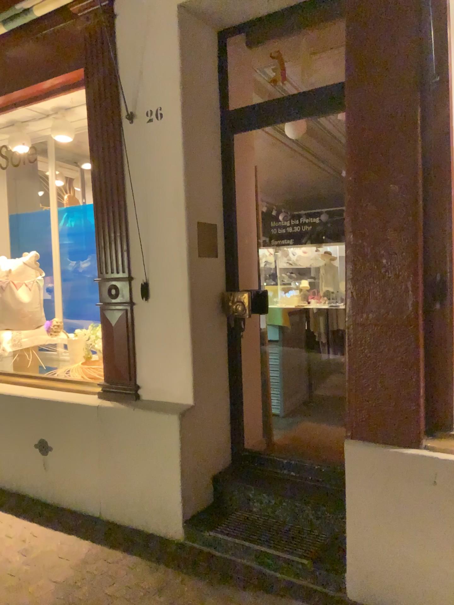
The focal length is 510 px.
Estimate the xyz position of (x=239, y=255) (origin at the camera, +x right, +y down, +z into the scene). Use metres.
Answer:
(0.08, -0.26, 3.18)

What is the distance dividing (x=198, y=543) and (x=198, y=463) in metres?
0.43

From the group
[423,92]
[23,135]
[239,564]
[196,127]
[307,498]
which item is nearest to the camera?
[423,92]

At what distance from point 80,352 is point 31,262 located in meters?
1.01

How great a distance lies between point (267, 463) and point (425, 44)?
7.67 ft

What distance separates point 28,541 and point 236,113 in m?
2.70

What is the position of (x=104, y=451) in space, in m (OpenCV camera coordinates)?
(-0.73, 0.93, 3.03)

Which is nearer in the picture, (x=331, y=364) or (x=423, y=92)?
(x=423, y=92)

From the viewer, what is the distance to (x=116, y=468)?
298 centimetres

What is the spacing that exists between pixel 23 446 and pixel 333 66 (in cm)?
344

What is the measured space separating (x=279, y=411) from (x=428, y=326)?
2362 mm

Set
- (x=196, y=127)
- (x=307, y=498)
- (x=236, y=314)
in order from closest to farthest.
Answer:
(x=307, y=498), (x=196, y=127), (x=236, y=314)

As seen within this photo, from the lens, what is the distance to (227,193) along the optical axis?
308 centimetres

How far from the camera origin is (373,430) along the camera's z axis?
2133 millimetres

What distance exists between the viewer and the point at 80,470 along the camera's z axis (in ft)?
10.3

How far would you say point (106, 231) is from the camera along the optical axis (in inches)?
123

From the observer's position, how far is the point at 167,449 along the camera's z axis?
276 cm

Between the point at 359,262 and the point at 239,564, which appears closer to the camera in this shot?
the point at 359,262

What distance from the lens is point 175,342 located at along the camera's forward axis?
2.89 meters

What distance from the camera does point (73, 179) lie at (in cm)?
459

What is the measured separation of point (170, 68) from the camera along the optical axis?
2.81 m

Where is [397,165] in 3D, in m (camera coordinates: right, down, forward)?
(0.71, -0.54, 2.09)

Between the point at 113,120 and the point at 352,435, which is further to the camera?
the point at 113,120
